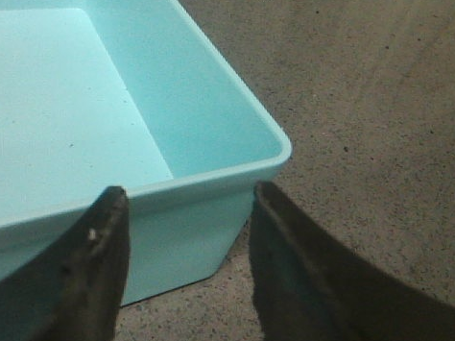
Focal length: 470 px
Query: teleop check: sideways distance from claw to the blue box at <49, 77>? Round it. Reply in plain English.
Result: The side-to-side move that centers the gripper on the blue box at <49, 77> is 4in left.
Query: What advance is still needed to bring the fingertips level with the blue box at <49, 77>? Round it. Reply in plain English.
Result: The along-axis distance from the fingertips to the blue box at <49, 77> works out to 10in.
